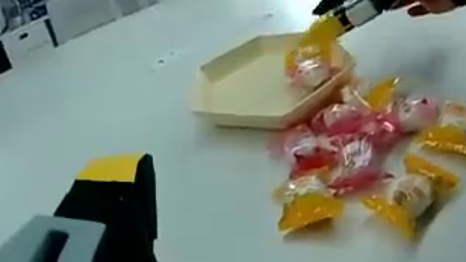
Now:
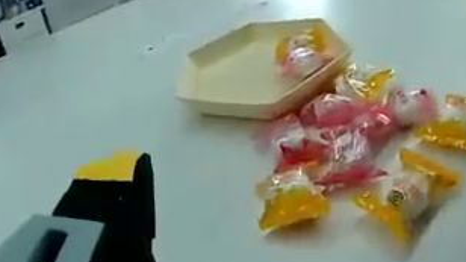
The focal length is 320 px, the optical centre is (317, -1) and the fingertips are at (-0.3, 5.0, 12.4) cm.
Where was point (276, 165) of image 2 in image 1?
[291, 171]
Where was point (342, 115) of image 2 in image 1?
[350, 124]
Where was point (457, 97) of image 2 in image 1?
[456, 105]
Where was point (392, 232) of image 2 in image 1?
[399, 229]
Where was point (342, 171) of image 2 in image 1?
[351, 176]
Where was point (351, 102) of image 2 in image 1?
[358, 111]
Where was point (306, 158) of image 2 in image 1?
[318, 164]
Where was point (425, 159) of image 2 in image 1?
[427, 163]
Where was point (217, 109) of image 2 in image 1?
[231, 121]
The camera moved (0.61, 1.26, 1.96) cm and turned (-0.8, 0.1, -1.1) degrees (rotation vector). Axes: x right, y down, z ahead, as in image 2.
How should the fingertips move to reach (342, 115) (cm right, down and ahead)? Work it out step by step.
Same point in image 1: (350, 124)
Lens distortion: small
Corrected for the turn = (350, 124) rotated by (0.8, -0.1, 1.1) degrees = (347, 119)
Disparity in x = 347 - 342 = 5 px, too small to triangulate
Depth ≈ 24.9 cm
Right of the camera ≈ 2.1 cm
Down from the camera ≈ 9.5 cm
Offset = (right, down, depth) - fingertips = (2.1, 9.5, 24.9) - (-0.3, 5.0, 12.4) = (2.4, 4.5, 12.5) cm
Would the fingertips close on that exact spot? no
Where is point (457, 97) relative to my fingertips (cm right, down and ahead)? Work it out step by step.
Same point in image 1: (456, 105)
Lens distortion: too large to triangulate
Depth ≈ 24.6 cm
Right of the camera ≈ 12.0 cm
Down from the camera ≈ 8.4 cm
Offset = (right, down, depth) - fingertips = (12.0, 8.4, 24.6) - (-0.3, 5.0, 12.4) = (12.3, 3.4, 12.2) cm
Would the fingertips close on that exact spot? no
